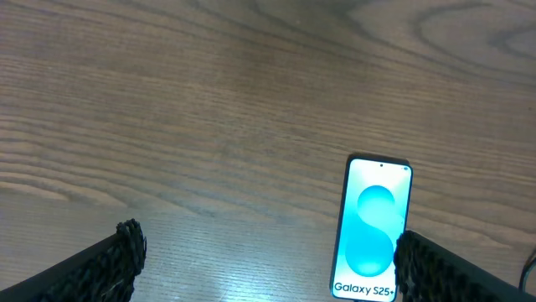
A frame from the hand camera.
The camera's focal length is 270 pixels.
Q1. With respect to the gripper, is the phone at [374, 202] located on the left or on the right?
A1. right

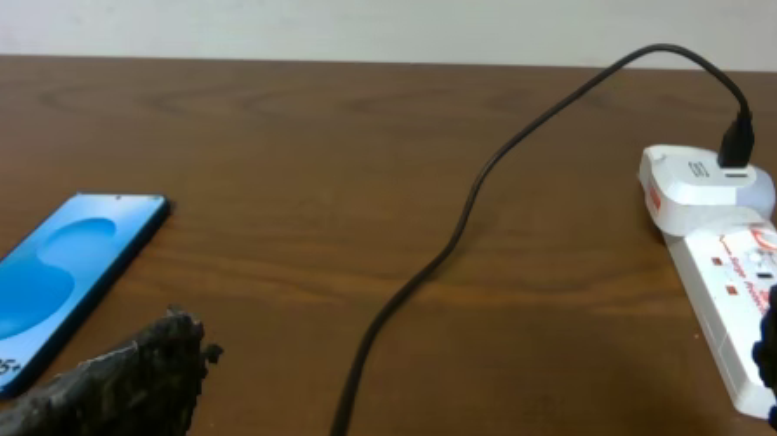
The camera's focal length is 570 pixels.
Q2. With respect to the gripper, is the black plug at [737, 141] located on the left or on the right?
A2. right

